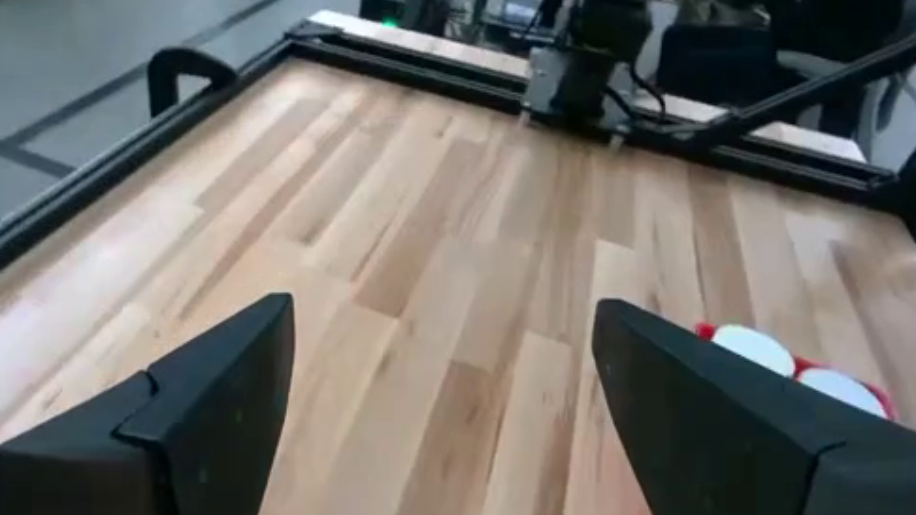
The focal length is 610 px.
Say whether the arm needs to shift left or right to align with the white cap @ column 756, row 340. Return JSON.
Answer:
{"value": "right"}
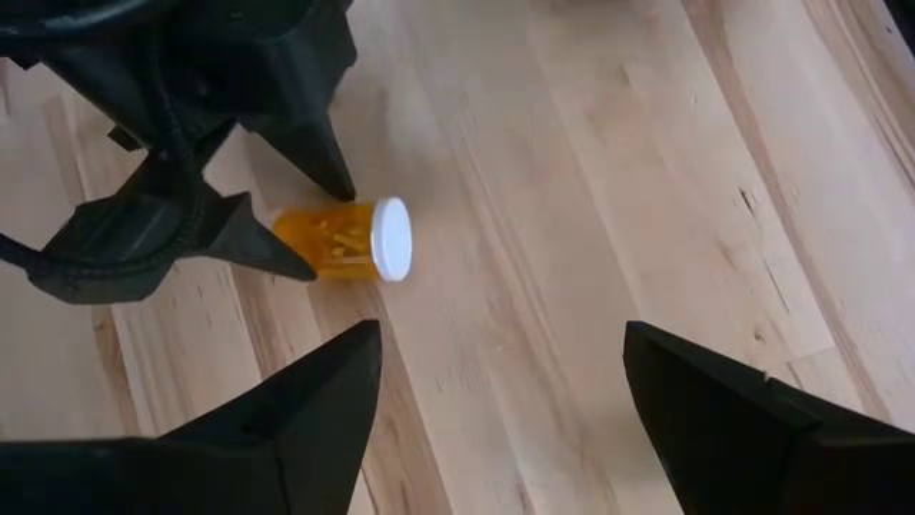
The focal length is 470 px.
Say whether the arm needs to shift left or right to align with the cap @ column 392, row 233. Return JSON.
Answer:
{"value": "left"}
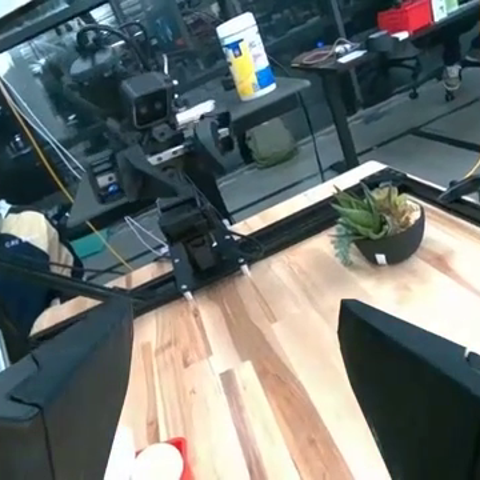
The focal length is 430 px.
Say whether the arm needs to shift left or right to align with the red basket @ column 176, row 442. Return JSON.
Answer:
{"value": "left"}
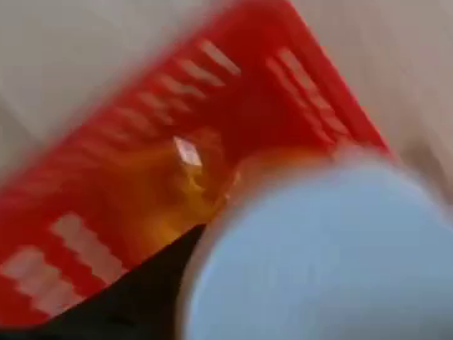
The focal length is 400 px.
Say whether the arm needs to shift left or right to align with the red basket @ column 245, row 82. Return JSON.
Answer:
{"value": "left"}
